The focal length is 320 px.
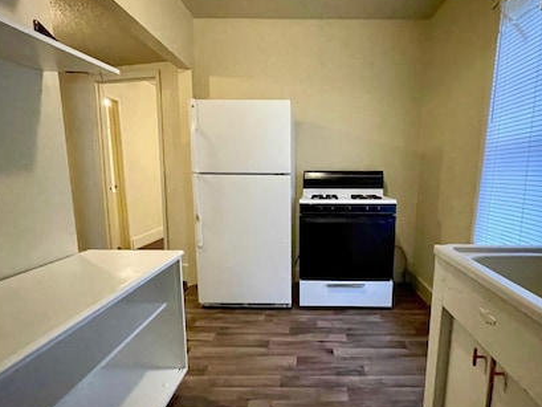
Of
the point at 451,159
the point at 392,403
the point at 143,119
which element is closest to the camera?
the point at 392,403

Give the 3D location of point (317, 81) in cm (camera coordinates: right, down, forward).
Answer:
(50, -118, 327)

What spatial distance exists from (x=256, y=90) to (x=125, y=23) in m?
1.31

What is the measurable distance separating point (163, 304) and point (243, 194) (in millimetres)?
1338

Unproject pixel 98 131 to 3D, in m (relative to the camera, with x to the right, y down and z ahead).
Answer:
(-1.93, -0.78, 4.08)

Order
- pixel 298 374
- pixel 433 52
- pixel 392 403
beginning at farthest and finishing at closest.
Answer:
pixel 433 52
pixel 298 374
pixel 392 403

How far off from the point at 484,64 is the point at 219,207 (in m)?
2.22

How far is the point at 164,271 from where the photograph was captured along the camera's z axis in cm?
163

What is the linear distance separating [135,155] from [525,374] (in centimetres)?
564

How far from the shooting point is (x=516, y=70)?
5.66 feet

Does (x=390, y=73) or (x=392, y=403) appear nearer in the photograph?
(x=392, y=403)

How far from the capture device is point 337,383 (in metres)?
1.73

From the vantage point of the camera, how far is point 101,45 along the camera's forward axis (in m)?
3.52

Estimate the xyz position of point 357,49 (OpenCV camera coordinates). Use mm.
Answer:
(873, -1473, 3195)

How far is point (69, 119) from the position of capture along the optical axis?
13.3 ft

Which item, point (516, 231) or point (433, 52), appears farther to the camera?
point (433, 52)

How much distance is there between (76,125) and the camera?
4.08 meters

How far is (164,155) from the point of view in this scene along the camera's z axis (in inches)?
138

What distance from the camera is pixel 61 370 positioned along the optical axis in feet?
2.91

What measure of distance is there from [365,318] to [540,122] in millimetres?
1822

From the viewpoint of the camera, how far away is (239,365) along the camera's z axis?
199 centimetres

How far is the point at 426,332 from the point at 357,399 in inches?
38.7

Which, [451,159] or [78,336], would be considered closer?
[78,336]
